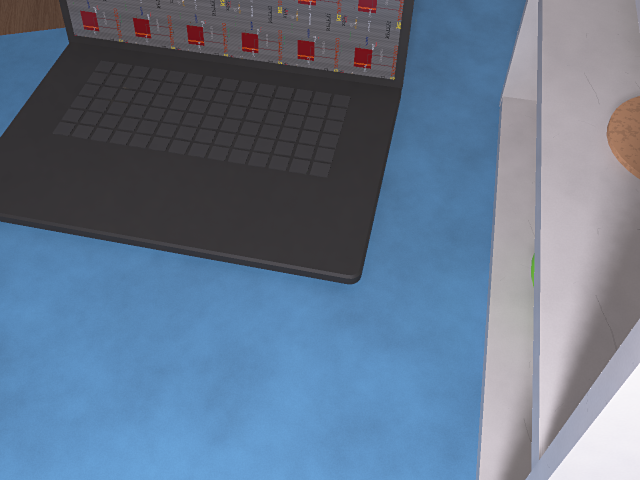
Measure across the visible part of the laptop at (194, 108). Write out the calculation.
Physical size ≈ 35.7 cm
Edges: (41, 81), (390, 144)
Size in pixels = √((390 - 41)² + (144 - 81)²) = 355 px
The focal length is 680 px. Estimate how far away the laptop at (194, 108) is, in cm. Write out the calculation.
Depth = focal length × physical size / size in pixels = 680 × 35.7 / 355 = 68.4 cm
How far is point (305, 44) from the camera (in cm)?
66.7
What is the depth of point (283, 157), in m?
0.616
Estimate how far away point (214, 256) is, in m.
0.554
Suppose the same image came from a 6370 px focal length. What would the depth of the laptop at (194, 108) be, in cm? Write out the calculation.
Depth = focal length × physical size / size in pixels = 6370 × 35.7 / 355 = 640.6 cm
